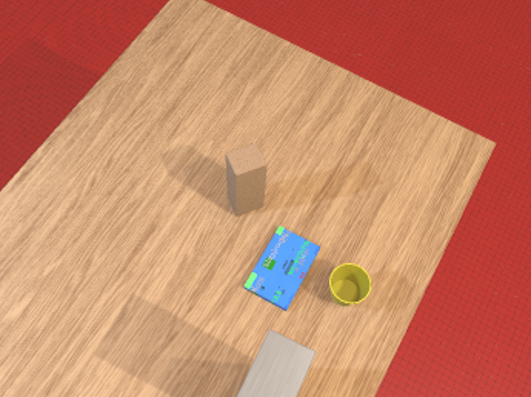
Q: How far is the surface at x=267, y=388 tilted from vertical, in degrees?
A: 90 degrees.
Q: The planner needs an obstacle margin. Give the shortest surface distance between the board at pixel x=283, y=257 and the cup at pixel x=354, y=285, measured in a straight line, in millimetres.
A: 32 mm.
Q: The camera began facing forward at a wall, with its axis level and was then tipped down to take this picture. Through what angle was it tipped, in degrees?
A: 64 degrees.
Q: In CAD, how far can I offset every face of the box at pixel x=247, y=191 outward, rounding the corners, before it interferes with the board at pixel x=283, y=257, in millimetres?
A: 35 mm.
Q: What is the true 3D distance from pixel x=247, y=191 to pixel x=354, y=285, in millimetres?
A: 173 mm.
